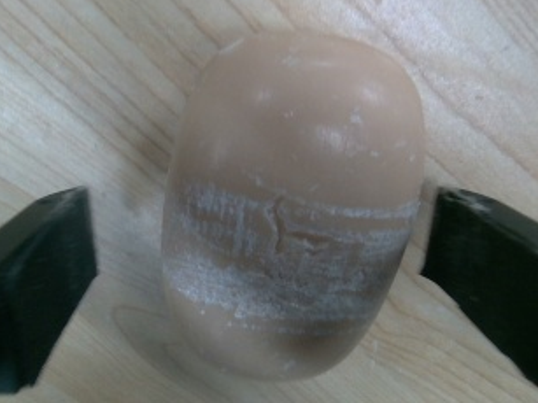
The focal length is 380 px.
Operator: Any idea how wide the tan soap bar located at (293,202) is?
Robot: approx. 52 mm
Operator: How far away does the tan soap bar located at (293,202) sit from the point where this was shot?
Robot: approx. 74 mm
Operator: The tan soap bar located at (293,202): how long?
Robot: approx. 76 mm
